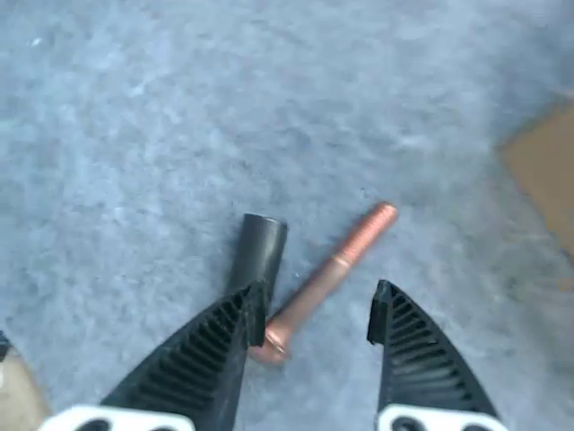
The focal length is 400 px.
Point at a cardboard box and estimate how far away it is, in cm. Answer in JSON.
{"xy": [549, 170], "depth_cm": 13.5}
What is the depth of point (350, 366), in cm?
15.3
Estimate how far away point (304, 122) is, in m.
0.165
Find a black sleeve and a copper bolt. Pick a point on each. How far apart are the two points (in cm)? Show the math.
Black sleeve: pixel (260, 250), depth ≈ 14.5 cm
Copper bolt: pixel (327, 271), depth ≈ 14.9 cm
Difference in the image plane ≈ 2.6 cm
Depth difference = 14.9 - 14.5 = 0.4 cm
Distance = √(difference in the image plane² + depth difference²) = √(2.6² + 0.4²) = 2.6 cm
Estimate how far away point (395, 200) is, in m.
0.159
